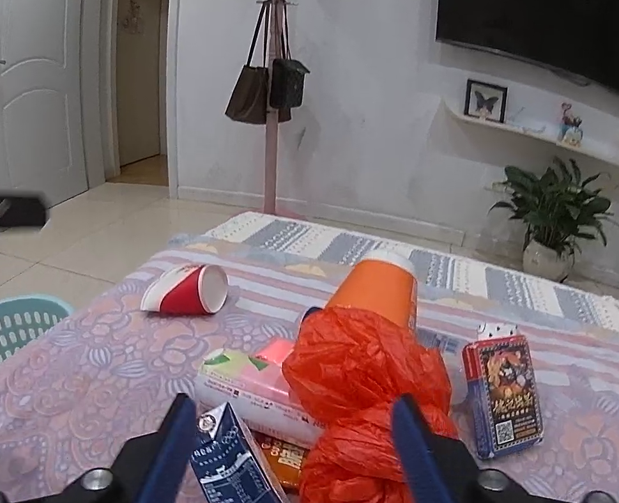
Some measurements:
how far pixel 355,93 from pixel 29,128
Report lengths in inches. Round it. Return JSON. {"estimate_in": 70}
quick check: pixel 355,107 or the orange cylindrical cup at 379,292 closer to cam? Return JSON. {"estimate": "orange cylindrical cup at 379,292"}
Where in the image do you see a patterned cloth, and how far from the camera (in inches)? Return JSON. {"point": [56, 378], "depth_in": 11}
Give the pixel coordinates of a crumpled orange plastic bag. Return JSON. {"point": [363, 404]}
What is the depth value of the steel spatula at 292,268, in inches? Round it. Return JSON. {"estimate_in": null}
What depth does the camera see pixel 87,216 at, in inches? Round it. Return JSON. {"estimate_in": 73}
